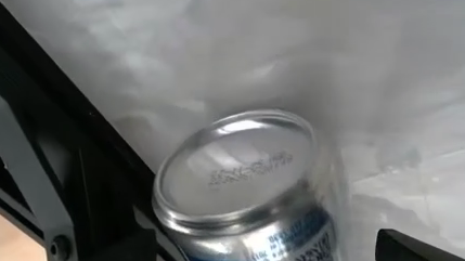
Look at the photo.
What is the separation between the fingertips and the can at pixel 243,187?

28 millimetres

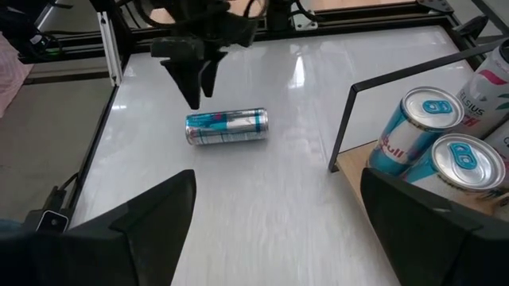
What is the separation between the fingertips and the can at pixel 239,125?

307 millimetres

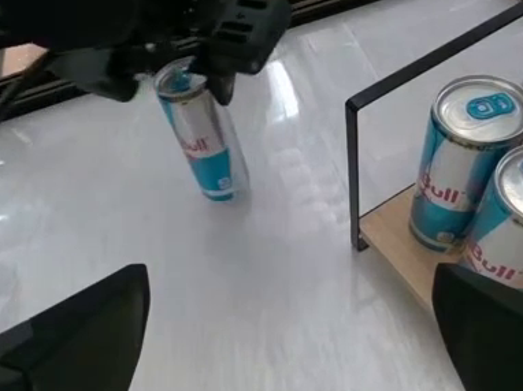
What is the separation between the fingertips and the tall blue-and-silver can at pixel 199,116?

277 millimetres

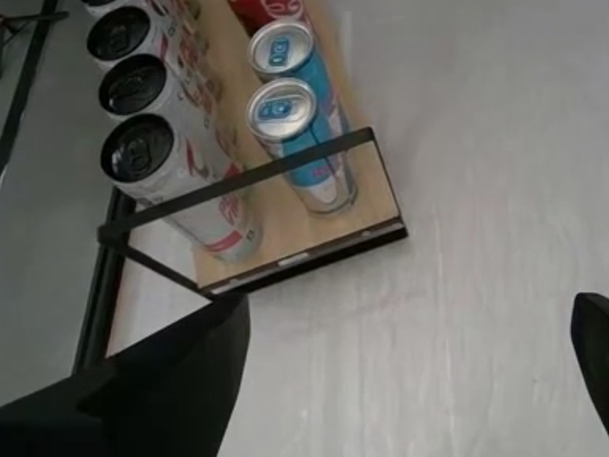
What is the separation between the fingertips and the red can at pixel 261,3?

428 millimetres

